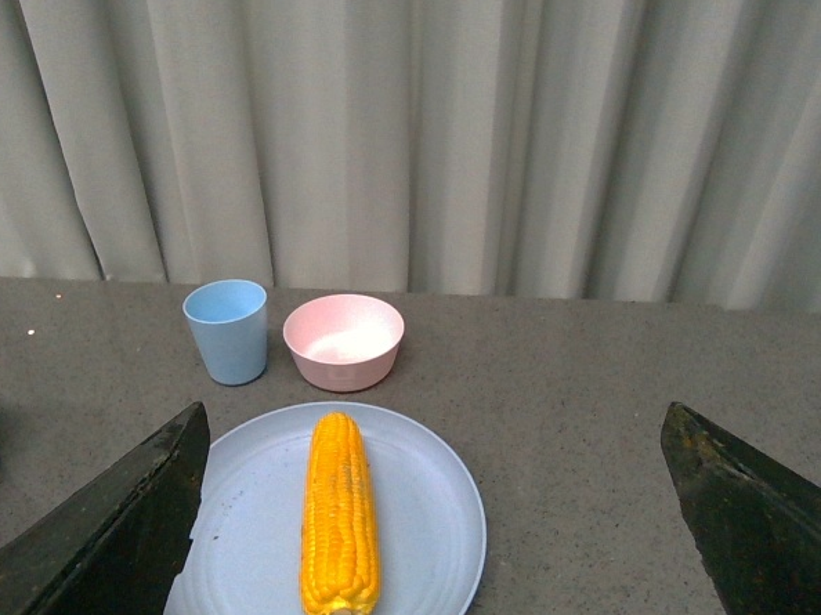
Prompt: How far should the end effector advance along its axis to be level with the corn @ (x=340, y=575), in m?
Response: 0.117 m

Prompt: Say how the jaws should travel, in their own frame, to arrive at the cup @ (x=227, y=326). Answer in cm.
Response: 14.7 cm left, 20.7 cm down, 34.1 cm forward

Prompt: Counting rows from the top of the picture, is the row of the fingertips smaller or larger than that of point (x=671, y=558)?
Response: smaller

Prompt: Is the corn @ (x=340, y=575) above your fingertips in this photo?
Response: no

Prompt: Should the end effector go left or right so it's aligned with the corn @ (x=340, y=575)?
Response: left

